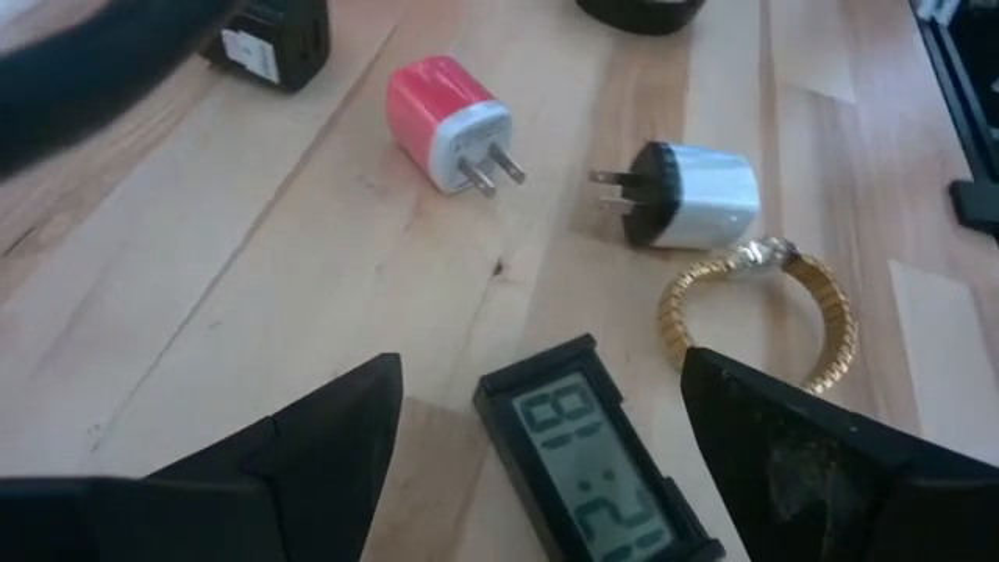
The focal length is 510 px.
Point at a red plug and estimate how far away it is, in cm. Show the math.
Position in the image: (445, 127)
Endpoints: (399, 69), (493, 171)
Span in pixels = sqrt((493 - 399)^2 + (171 - 69)^2) = 139 px
Real span ≈ 4.5 cm
Depth = focal length * real span / span in pixels = 510 * 4.5 / 139 = 16.5 cm
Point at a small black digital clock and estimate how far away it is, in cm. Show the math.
Position in the image: (601, 467)
Endpoints: (527, 513), (640, 443)
Span in pixels = sqrt((640 - 527)^2 + (513 - 443)^2) = 133 px
Real span ≈ 3.3 cm
Depth = focal length * real span / span in pixels = 510 * 3.3 / 133 = 12.7 cm
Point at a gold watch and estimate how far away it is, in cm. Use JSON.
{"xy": [781, 305], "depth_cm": 17.4}
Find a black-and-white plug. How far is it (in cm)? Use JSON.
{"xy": [686, 197], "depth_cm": 15.7}
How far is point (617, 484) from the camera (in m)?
0.122
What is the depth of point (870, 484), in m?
0.060
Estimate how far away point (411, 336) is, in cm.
14.5
